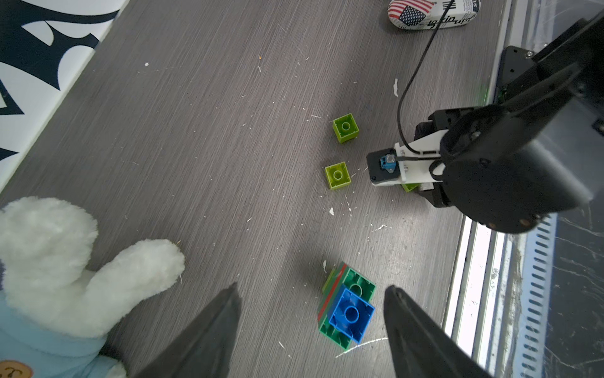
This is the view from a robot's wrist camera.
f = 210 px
The surface at (104,174) is at a depth of 0.351 m.
Looking through the camera, the surface at (341,33) is about 0.404 m away.
The distance from the camera to the surface at (180,215) is 0.332 m.
